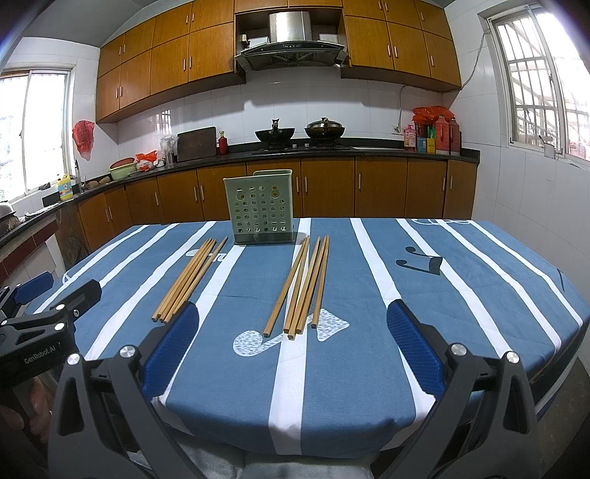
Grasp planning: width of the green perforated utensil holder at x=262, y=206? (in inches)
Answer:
5.1in
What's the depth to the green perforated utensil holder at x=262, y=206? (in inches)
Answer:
17.3in
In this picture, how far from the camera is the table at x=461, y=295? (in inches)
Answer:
10.5in
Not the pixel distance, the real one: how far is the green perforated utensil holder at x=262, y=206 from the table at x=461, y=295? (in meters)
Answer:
0.389m
